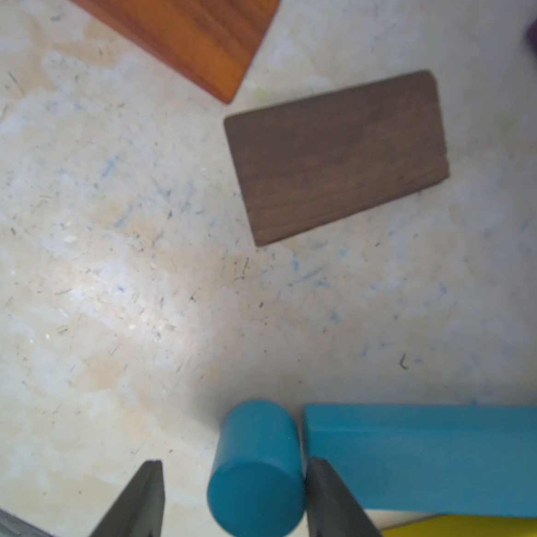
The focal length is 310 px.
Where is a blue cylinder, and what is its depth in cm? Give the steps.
Location: (256, 470)
Opposite edges: (212, 473), (302, 470)
Apparent size = sqrt((302 - 212)**2 + (473 - 470)**2) = 90 px
Actual size ~ 2.6 cm
Depth = focal length * actual size / apparent size = 310 * 2.6 / 90 = 9.0 cm
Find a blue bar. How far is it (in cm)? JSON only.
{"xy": [456, 459], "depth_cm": 9.6}
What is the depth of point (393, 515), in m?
0.12
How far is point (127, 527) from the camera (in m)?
0.07
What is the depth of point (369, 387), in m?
0.11
